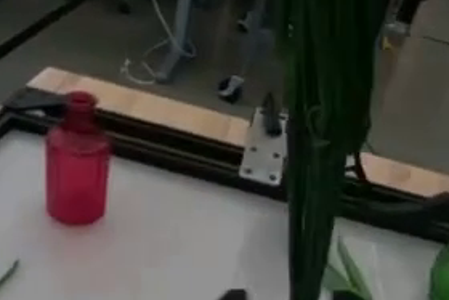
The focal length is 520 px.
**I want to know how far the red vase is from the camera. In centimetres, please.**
Estimated at 47.1 cm.

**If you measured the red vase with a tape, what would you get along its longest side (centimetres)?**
Estimated 13.0 cm.

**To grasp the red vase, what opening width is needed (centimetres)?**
I'd say 5.7 cm.

